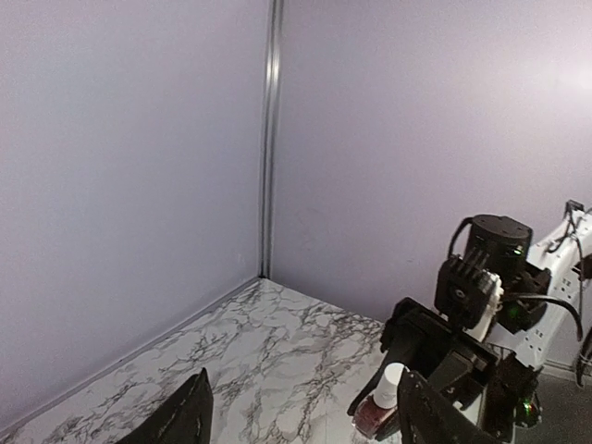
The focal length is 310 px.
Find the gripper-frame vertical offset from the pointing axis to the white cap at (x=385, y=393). Shift 70 mm down.
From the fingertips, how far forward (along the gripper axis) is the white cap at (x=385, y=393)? 46 mm or so.
